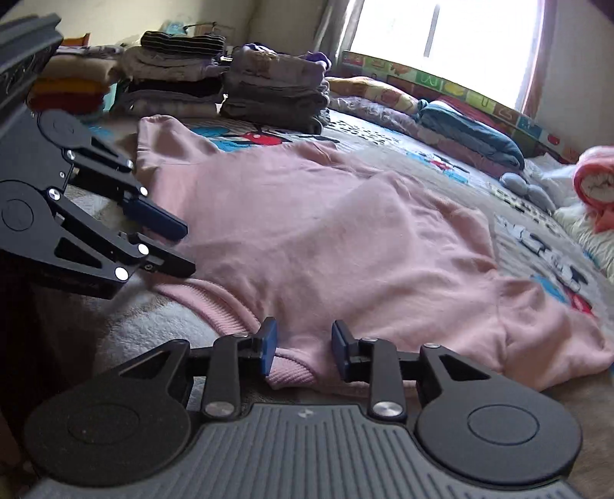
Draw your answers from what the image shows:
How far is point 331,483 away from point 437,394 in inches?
1.55

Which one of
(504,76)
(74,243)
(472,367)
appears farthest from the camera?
(504,76)

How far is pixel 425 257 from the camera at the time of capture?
0.804 feet

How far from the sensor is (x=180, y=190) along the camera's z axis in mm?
233

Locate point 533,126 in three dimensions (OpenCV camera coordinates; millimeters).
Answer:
(1378, -798, 1159)

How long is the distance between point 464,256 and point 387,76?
176.9 centimetres

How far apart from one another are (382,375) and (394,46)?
2.140 m

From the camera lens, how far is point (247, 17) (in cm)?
179.9

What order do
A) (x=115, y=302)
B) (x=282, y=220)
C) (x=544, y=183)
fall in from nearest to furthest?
(x=115, y=302), (x=282, y=220), (x=544, y=183)

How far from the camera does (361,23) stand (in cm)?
149.7

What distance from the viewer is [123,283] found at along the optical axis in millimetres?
116

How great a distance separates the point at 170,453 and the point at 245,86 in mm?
712

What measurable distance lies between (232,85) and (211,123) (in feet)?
0.459

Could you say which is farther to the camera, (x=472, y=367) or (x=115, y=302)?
(x=115, y=302)

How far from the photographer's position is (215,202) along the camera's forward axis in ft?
0.789

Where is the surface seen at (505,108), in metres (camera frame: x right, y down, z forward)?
(1.210, -0.902, 1.218)

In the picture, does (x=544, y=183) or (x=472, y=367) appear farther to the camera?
(x=544, y=183)

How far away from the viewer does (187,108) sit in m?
0.562

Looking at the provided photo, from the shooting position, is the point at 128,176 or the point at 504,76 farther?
the point at 504,76

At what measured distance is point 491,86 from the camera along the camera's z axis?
129.1 cm

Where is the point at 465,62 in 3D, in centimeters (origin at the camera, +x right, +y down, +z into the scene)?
(105.6, -128.1, 131.0)

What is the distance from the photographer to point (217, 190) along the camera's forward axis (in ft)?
0.836

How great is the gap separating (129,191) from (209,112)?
549 millimetres
